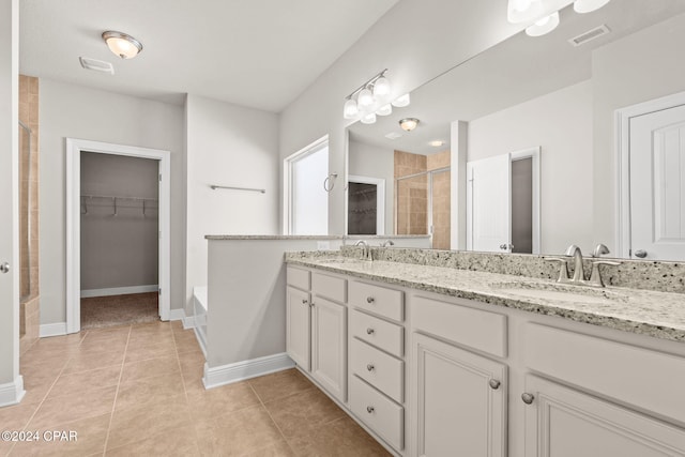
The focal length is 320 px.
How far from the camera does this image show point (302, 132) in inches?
139

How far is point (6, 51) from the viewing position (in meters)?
1.93

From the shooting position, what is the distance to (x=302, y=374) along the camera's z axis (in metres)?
2.32

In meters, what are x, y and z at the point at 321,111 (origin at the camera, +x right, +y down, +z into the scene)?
(-0.21, -1.15, 3.14)

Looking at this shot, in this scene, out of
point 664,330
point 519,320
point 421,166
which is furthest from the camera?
point 421,166

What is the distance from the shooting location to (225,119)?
379cm

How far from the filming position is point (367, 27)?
2.48 meters

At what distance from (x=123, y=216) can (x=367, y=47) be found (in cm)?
480

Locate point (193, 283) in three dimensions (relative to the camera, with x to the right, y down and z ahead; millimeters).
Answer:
(-1685, 616, 3584)

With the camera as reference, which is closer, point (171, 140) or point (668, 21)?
point (668, 21)

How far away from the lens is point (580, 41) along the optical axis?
4.10ft

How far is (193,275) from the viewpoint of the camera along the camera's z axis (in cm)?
357

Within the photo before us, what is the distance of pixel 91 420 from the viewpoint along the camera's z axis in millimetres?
1740

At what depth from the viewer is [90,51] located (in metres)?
2.75

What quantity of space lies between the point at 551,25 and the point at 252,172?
3340 millimetres

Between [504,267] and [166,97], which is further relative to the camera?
[166,97]

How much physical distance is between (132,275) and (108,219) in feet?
3.17

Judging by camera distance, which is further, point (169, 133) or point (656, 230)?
point (169, 133)

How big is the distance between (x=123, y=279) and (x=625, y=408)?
6.14m

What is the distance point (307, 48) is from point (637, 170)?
2.52 metres

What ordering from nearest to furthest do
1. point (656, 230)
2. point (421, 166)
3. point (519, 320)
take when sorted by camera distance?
point (519, 320)
point (656, 230)
point (421, 166)

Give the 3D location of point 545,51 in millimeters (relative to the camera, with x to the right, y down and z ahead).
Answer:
(879, -766, 1377)

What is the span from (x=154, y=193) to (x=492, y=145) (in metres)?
5.48
